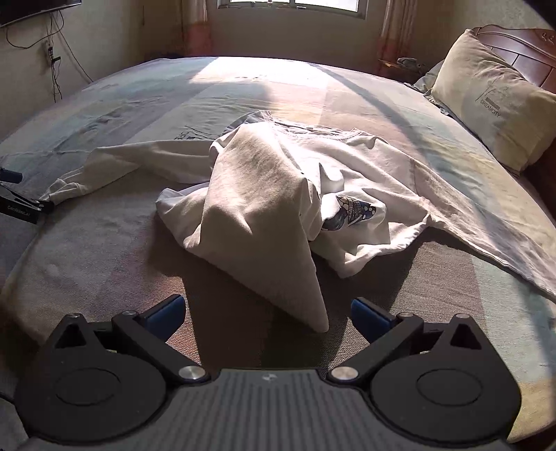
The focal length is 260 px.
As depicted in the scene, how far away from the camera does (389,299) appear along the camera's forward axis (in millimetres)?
230

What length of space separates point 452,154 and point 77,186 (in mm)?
765

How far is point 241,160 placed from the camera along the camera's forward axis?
23.4 cm

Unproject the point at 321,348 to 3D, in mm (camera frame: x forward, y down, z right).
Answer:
(197, 90, 43)

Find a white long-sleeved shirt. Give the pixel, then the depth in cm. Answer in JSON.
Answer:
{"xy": [278, 180], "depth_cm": 18.2}

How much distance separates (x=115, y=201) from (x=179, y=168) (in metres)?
0.103

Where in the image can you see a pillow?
(493,104)

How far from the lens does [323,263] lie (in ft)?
0.845

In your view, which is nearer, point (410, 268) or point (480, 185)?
point (410, 268)

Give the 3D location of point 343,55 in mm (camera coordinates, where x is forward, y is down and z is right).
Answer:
(1883, -1685, 682)

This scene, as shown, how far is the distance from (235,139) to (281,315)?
18.3 cm

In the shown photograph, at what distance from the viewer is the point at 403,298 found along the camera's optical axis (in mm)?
231

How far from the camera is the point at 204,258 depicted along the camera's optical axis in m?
0.228

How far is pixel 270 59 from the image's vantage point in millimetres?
1216

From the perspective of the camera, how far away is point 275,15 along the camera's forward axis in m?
1.754

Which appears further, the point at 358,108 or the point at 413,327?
the point at 358,108

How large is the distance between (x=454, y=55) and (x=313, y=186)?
1118 millimetres

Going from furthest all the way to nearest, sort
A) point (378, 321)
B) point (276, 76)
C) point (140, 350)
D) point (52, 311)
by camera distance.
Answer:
point (276, 76), point (52, 311), point (378, 321), point (140, 350)

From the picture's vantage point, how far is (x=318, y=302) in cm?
18.9
